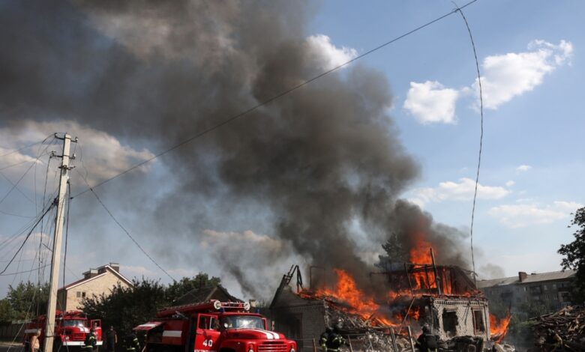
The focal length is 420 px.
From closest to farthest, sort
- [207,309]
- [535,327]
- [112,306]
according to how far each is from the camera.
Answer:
1. [207,309]
2. [535,327]
3. [112,306]

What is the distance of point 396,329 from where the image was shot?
69.6ft

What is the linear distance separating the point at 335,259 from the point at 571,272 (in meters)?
68.9

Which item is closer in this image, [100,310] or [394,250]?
[100,310]

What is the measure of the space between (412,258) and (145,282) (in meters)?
18.5

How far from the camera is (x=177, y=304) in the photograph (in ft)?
85.9

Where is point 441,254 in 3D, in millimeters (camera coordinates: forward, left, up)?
(32375, -11505, -6057)

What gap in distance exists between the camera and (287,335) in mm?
23656

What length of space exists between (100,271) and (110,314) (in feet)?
95.2

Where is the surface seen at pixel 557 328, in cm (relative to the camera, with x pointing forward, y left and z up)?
(1733, -1097, -631)

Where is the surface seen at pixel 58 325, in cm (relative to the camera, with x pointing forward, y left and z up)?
(1984, 1107, -709)

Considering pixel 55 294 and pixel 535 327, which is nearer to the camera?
pixel 55 294

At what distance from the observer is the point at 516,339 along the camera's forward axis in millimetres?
34156

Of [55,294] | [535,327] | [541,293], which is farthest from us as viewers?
[541,293]

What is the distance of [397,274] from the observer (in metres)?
27.6

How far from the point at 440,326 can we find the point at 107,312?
18.3 m

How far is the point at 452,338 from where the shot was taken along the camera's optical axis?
18.7 m

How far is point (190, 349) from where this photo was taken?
10.9 metres

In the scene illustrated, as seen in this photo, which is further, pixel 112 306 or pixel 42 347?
pixel 112 306

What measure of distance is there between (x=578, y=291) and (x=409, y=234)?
56.3 ft

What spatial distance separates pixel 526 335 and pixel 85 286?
43.5 m

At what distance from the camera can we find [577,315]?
59.5 ft

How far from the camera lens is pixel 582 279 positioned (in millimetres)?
32188
